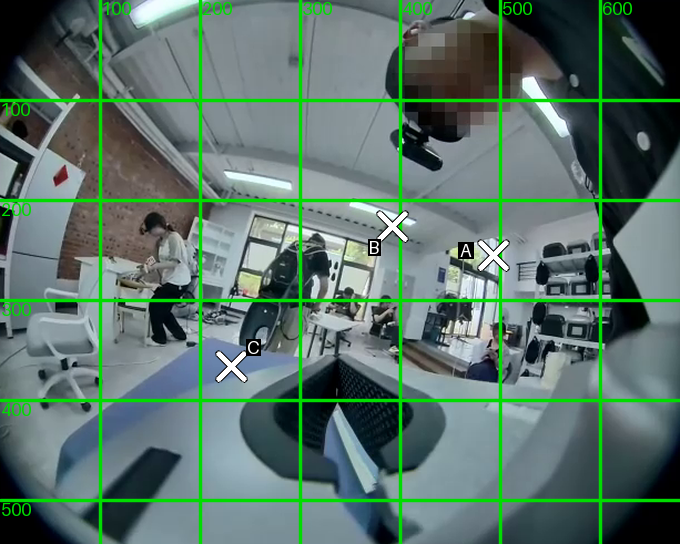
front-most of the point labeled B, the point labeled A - the point labeled B
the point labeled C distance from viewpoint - 0.43 m
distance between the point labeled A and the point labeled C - 8.16 m
